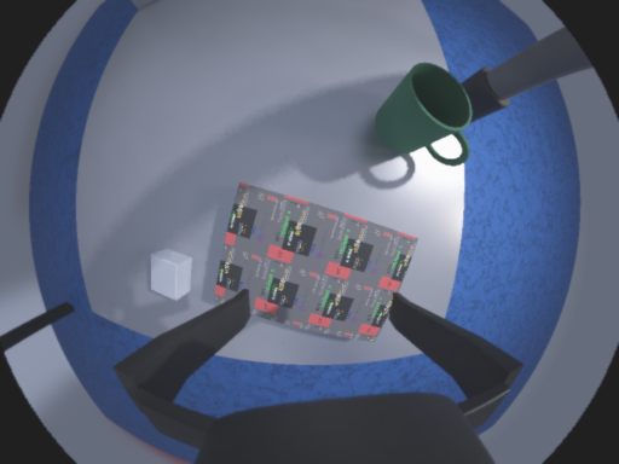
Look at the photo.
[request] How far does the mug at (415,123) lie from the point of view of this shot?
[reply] 0.155 m
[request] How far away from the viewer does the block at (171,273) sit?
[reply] 0.203 m
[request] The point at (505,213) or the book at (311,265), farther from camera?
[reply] The point at (505,213)
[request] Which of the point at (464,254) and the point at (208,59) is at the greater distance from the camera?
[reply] The point at (464,254)
